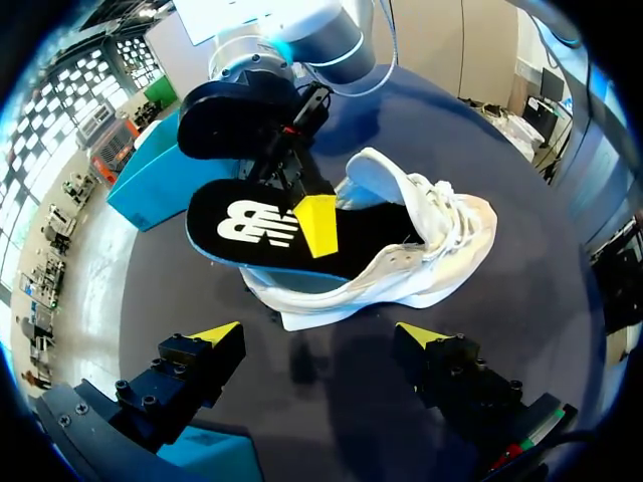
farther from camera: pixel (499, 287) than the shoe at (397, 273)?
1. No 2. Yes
2
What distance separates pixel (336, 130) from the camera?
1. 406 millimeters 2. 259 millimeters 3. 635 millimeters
1
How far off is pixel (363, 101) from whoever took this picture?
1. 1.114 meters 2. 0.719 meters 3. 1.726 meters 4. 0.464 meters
4
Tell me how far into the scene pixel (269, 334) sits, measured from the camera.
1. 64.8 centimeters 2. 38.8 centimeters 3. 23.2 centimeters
3
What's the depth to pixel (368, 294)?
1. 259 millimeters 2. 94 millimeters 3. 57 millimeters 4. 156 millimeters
4
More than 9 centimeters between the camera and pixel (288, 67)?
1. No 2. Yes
2
